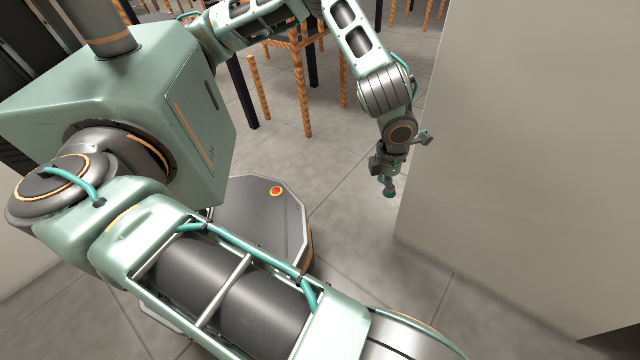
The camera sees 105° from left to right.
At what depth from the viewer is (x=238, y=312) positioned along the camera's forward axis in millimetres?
185

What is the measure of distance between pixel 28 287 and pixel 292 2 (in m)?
1.506

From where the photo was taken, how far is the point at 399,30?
259.1cm

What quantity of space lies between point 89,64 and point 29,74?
8.2 centimetres

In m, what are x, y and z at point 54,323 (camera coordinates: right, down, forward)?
(-0.989, 0.535, 0.914)

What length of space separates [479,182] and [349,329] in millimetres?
580

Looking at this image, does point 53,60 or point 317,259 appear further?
point 317,259

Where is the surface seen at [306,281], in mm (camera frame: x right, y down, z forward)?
(-11, 80, 193)

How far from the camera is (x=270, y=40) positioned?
1.456m

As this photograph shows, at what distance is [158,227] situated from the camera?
0.215 meters

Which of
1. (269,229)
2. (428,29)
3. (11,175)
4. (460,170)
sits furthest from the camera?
(428,29)

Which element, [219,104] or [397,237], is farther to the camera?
[397,237]

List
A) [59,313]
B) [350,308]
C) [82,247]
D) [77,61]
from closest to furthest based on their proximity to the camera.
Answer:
[350,308]
[82,247]
[77,61]
[59,313]

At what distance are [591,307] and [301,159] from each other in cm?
118.9

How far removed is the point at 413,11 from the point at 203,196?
11.570ft

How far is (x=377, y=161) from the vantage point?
552mm

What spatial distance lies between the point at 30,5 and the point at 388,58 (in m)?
0.554

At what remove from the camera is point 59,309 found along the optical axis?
948 mm

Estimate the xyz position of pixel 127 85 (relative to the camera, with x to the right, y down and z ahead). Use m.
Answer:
(-0.250, -0.123, 0.319)

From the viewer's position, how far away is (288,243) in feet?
2.498

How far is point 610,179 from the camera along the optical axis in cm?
43.5

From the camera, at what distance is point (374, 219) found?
3.555ft

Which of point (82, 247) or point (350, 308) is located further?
point (82, 247)
